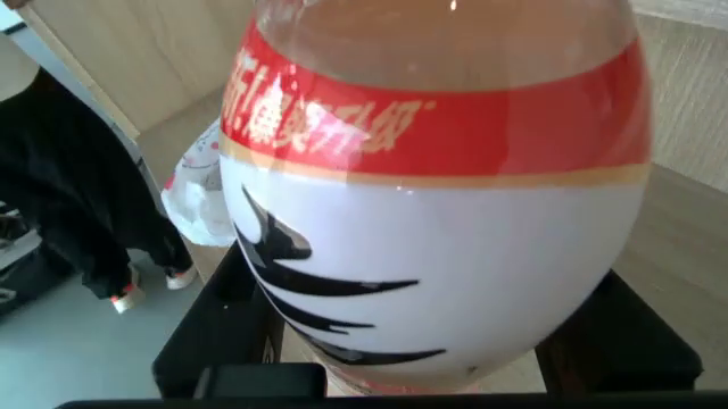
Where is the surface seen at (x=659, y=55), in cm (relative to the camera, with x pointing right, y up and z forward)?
(29.3, 14.8, 36.8)

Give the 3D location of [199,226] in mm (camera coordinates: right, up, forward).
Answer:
(-198, -27, 457)

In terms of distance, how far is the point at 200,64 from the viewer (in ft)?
2.433

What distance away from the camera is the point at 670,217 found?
416 mm

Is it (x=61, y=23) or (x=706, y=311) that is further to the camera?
(x=61, y=23)

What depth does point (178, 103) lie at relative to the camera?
0.752 meters

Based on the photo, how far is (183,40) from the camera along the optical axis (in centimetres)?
70.2

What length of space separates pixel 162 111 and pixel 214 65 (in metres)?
0.140

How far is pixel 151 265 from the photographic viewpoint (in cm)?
146.0

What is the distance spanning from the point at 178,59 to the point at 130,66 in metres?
0.082

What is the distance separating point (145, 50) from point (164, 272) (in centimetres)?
98.6

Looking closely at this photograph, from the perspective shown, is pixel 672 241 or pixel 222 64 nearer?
pixel 672 241

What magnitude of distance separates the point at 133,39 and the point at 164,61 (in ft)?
0.195

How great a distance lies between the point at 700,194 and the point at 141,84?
0.870m

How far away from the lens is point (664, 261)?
389 mm

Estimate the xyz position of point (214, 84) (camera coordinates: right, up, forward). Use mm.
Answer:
(-305, 248, 774)

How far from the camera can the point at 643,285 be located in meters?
0.378

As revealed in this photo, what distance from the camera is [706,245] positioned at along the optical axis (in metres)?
0.390

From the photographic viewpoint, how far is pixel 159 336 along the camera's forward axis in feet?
4.088

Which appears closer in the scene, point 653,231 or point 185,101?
point 653,231

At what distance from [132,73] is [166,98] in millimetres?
71
